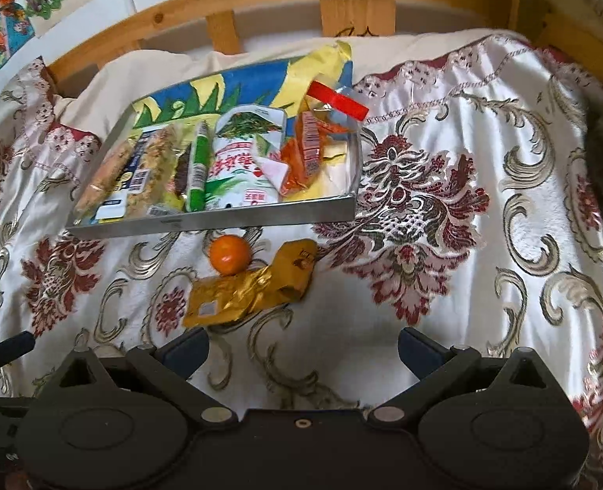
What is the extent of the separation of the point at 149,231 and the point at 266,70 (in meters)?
0.265

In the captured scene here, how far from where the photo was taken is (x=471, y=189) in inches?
7.93

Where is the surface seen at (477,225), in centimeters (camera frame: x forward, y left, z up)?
(18.9, -13.0, 1.6)

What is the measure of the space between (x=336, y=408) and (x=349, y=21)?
506 millimetres

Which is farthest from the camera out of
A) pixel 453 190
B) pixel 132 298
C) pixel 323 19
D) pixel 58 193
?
pixel 323 19

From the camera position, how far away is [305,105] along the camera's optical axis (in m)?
0.220

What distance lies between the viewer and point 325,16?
0.362 m

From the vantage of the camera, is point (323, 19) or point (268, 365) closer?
point (268, 365)

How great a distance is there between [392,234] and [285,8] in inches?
16.82

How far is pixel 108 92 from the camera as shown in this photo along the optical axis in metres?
0.382

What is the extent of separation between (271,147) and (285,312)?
176 millimetres

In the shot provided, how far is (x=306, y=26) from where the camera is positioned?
1.305 ft

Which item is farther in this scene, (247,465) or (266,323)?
(266,323)

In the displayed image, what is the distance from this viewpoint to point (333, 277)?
0.615 ft

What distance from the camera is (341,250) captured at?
0.208 metres

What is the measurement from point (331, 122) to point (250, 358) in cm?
19.5

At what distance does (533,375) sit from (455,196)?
17.8 cm

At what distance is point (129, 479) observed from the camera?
1.17 inches

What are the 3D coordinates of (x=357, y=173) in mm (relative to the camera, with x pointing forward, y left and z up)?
(226, -44, 57)

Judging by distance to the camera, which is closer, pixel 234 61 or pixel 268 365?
pixel 268 365

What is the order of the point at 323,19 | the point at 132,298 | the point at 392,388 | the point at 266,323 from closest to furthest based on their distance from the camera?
the point at 392,388
the point at 266,323
the point at 132,298
the point at 323,19

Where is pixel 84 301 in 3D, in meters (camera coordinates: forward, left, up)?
(0.250, 0.235, -0.058)

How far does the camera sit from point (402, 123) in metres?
0.283
